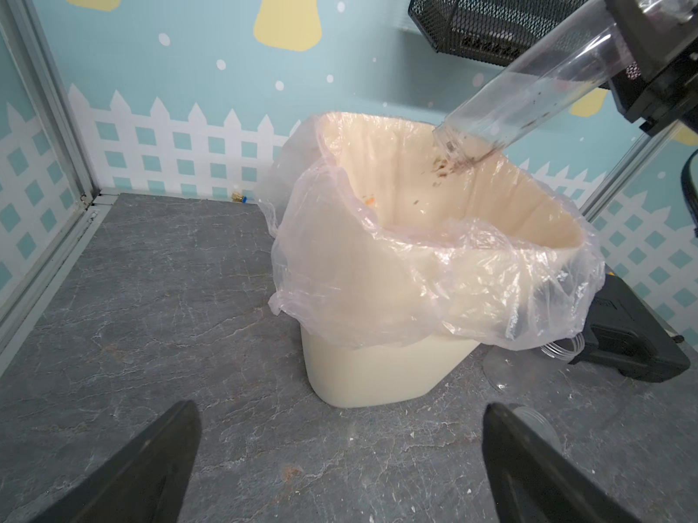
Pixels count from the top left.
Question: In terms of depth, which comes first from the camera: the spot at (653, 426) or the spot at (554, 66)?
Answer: the spot at (554, 66)

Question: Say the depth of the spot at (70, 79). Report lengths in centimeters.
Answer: 43.5 cm

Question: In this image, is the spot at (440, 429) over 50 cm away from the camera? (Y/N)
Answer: N

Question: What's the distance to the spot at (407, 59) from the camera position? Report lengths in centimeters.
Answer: 51.6 cm

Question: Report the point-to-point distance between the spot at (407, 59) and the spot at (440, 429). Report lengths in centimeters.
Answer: 55.1 cm

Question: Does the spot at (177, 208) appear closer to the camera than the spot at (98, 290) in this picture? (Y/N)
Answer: N

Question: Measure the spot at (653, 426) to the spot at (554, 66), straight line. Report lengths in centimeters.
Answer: 52.6 cm

